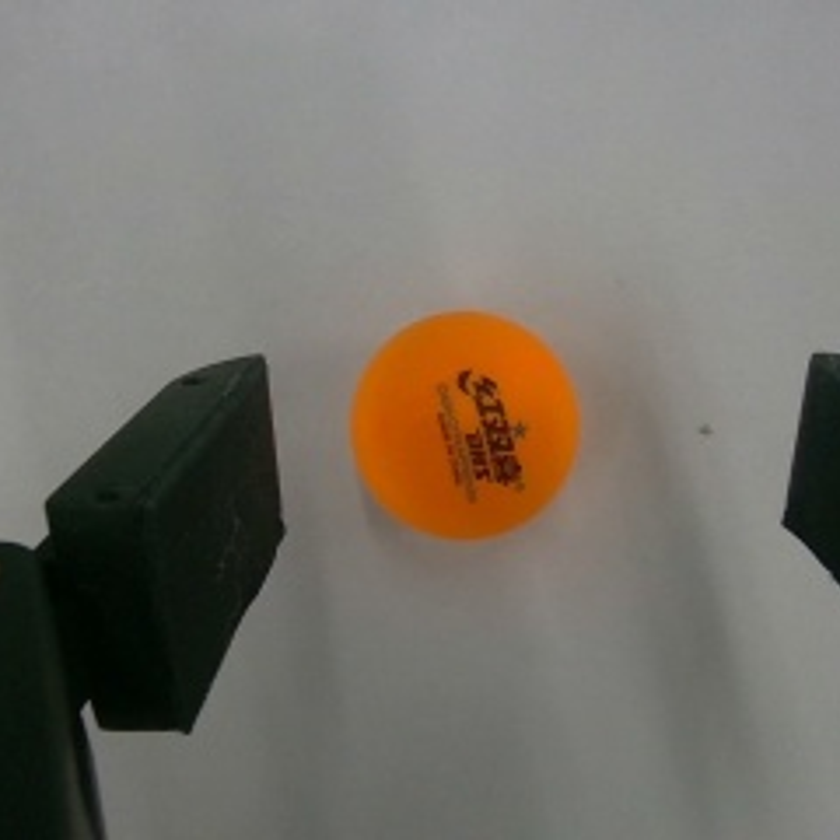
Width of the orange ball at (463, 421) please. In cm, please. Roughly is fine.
roughly 4 centimeters

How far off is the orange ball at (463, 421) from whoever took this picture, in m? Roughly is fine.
roughly 0.12 meters

